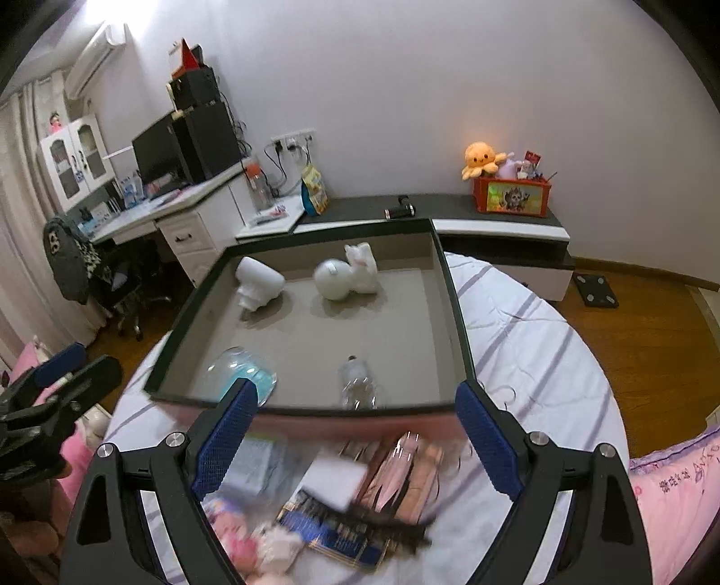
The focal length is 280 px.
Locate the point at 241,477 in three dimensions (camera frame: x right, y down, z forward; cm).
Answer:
(-8.0, 12.0, 15.9)

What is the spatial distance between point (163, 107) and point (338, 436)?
1.994m

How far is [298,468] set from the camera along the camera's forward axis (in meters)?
0.179

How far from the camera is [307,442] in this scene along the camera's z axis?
0.637 feet

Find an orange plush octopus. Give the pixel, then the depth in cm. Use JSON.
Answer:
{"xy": [484, 160], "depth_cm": 91.1}

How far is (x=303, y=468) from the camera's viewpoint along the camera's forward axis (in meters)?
0.180

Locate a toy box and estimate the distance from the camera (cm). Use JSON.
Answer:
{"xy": [513, 194], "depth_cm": 93.8}

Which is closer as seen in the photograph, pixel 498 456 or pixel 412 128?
pixel 498 456

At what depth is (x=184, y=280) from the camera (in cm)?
187.8

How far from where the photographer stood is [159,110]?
1079 mm

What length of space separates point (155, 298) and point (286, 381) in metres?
1.931

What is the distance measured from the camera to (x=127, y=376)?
1.243m

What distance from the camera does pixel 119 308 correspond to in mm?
1502

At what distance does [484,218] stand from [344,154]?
2.357 ft

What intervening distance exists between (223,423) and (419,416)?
118mm

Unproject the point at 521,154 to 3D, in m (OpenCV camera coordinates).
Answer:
(0.774, -0.718, 0.972)

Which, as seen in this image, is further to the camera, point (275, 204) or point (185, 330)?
point (275, 204)

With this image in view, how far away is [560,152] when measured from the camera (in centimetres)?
88.5

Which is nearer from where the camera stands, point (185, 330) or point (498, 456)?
point (498, 456)
